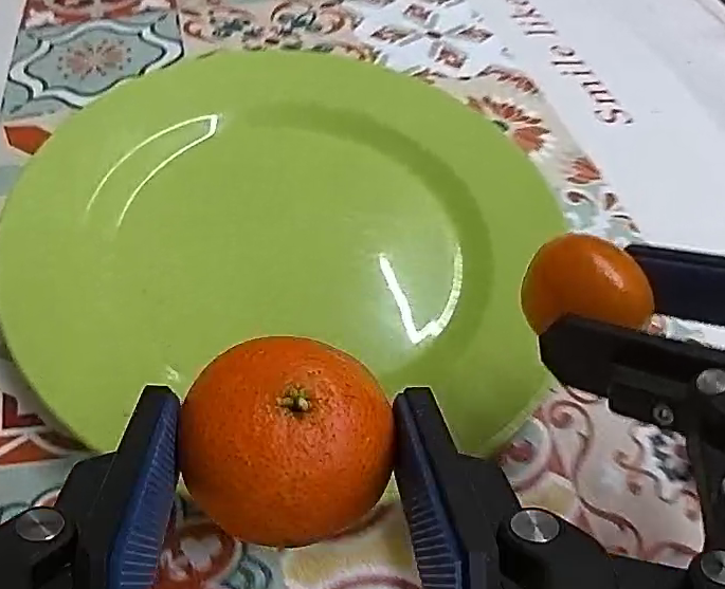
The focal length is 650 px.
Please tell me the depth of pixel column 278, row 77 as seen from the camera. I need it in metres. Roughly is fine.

Approximately 0.29 metres.

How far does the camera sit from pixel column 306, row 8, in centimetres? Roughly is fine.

Approximately 37 centimetres.

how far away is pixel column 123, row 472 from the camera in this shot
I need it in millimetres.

Approximately 90 millimetres.

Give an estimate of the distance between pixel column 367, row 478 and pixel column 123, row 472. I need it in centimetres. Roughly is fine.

Approximately 4 centimetres.

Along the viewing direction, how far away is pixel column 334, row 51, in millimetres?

Approximately 345 millimetres.

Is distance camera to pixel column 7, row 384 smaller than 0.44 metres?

Yes.

